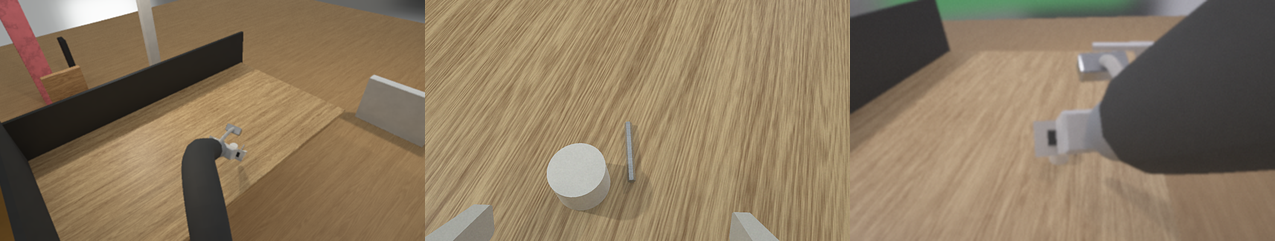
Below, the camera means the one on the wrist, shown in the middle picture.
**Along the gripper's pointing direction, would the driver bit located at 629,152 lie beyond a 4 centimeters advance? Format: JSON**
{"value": true}

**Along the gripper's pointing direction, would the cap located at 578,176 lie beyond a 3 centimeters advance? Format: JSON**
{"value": true}

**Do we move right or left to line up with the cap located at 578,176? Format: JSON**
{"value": "left"}

